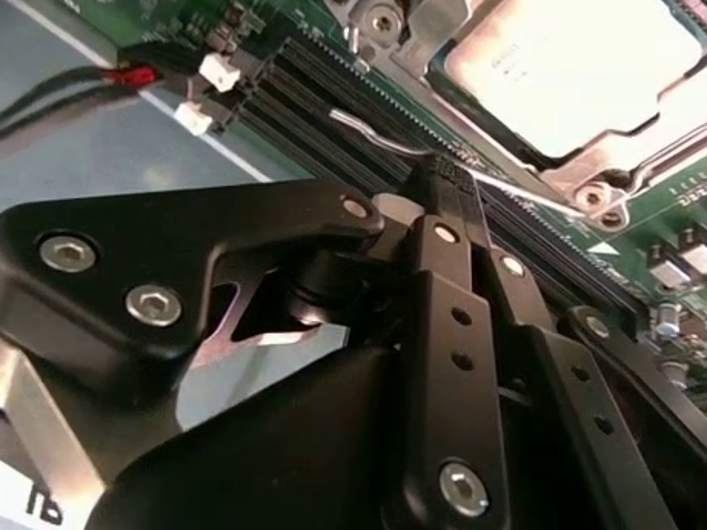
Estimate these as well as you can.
- Is the separation between point (91, 480) and the camera under 0.13 meters? (yes/no)
= Yes
- point (666, 152) further than 0.2 meters from cam
(yes/no)
= No
- How far into the scene is point (454, 212), counting from the camera in m? Round it. Just the number.
= 0.14
- How far away does point (577, 378) sit from the point where this was shot in m? Round it. Just the number.
= 0.09
- From where this photo was taken, how far away is point (471, 526) in m? Round it. Just the number.
= 0.06
- Give me the depth of point (154, 380). Answer in m. Round it. Just the number.
= 0.07
- I need the actual distance from point (471, 526) to point (454, 212), not the on-screen one. Answer in m. Round it. Just the number.
= 0.09
- Let me know the depth of point (706, 490). Answer in m. Round it. Just the number.
= 0.09
